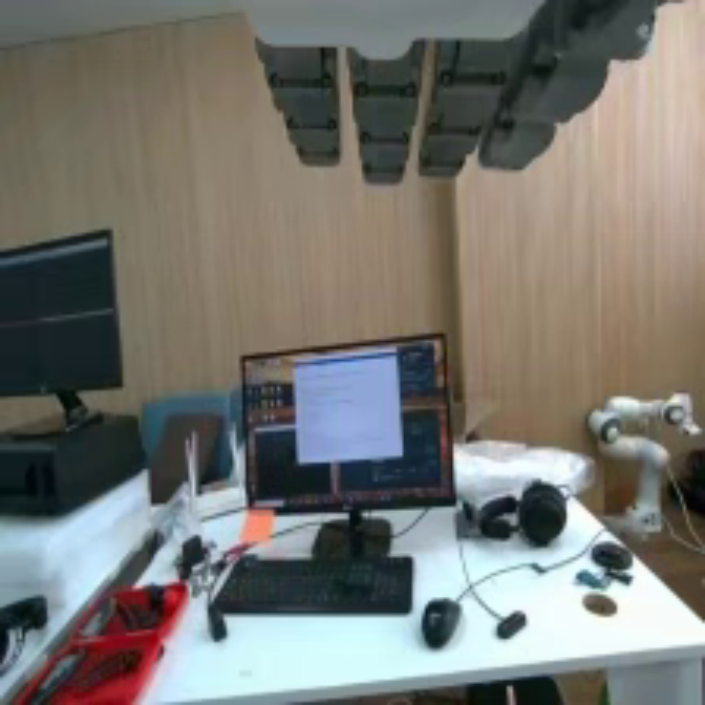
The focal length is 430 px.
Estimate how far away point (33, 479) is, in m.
1.09
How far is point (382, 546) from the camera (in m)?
1.09
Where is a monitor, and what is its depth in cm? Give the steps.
Pixel: (347, 426)
Opposite edges: (247, 451), (451, 439)
Apparent span = √((451 - 247)² + (451 - 439)²) = 204 px
Actual span ≈ 53.4 cm
Depth = focal length × actual span / apparent span = 430 × 53.4 / 204 = 112.6 cm
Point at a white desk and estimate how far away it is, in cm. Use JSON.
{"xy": [492, 653], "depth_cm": 76.3}
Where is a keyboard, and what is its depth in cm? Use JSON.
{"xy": [316, 586], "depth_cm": 96.4}
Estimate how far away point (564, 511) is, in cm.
102.0
